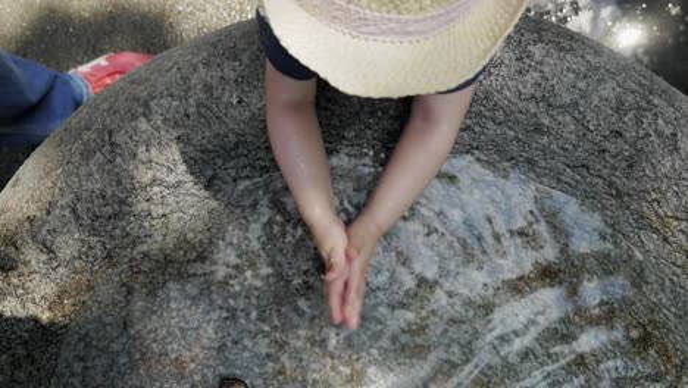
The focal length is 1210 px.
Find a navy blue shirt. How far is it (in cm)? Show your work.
Pixel: (303, 69)
Edges: (265, 49), (471, 84)
Apparent size = sqrt((471 - 265)^2 + (84 - 49)^2) = 209 px
Physical size: about 23.0 cm
Depth = focal length * physical size / apparent size = 1210 * 23.0 / 209 = 133.2 cm
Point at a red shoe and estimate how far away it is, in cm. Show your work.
Pixel: (110, 68)
Edges: (71, 72), (150, 55)
Apparent size = sqrt((150 - 71)^2 + (72 - 55)^2) = 81 px
Physical size: about 13.0 cm
Depth = focal length * physical size / apparent size = 1210 * 13.0 / 81 = 194.2 cm
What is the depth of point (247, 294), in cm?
140.4
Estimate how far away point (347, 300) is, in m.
1.353
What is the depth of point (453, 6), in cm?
111.4
